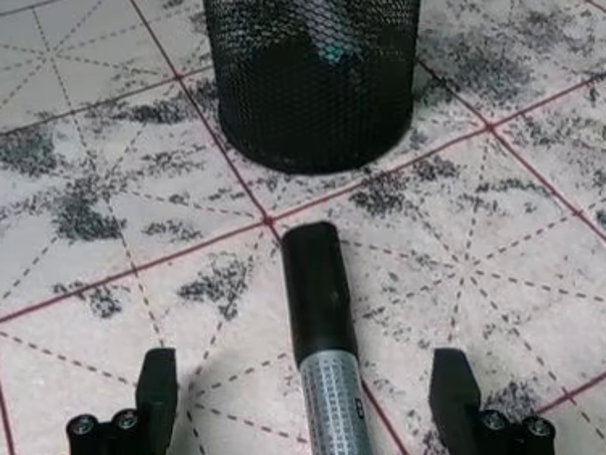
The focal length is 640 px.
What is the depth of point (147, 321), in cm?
20.8
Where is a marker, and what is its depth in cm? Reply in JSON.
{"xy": [313, 263], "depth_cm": 19.7}
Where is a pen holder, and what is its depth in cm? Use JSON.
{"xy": [313, 21], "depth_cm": 20.1}
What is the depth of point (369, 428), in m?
0.180
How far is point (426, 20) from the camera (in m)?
0.314
